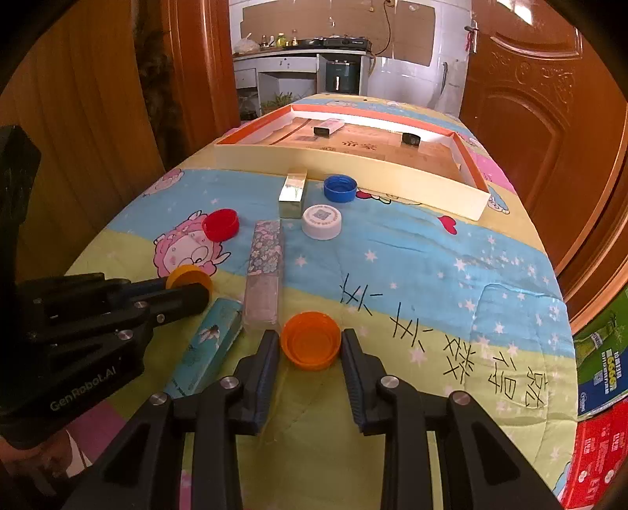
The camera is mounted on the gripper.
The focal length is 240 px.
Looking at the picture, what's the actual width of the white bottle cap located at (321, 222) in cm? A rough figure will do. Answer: roughly 3cm
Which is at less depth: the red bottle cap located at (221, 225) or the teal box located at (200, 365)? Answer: the teal box
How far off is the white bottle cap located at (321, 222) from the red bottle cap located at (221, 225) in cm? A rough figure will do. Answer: roughly 8cm
